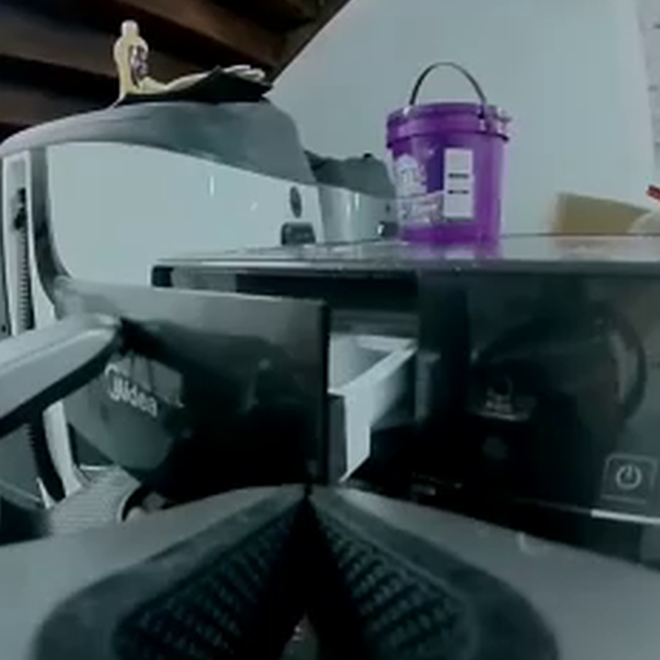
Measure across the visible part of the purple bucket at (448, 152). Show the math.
Real size: about 14.7 cm
Opposite edges: (391, 153), (504, 153)
Size in pixels = 504 - 391 = 113 px
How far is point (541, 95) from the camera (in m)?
1.364
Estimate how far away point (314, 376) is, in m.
0.121
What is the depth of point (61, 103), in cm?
141.5
